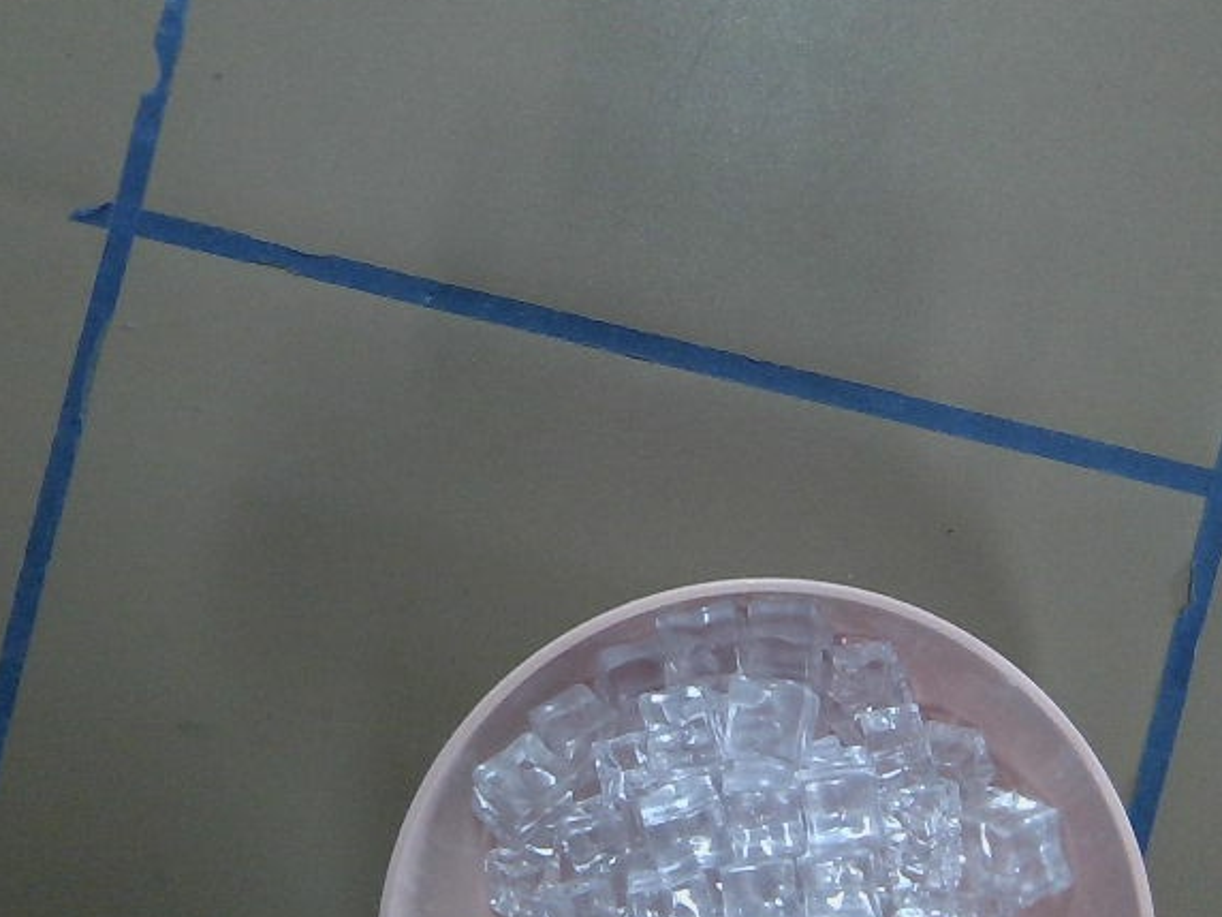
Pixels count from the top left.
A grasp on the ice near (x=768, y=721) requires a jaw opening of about 2.6 cm.
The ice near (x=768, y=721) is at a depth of 29.2 cm.
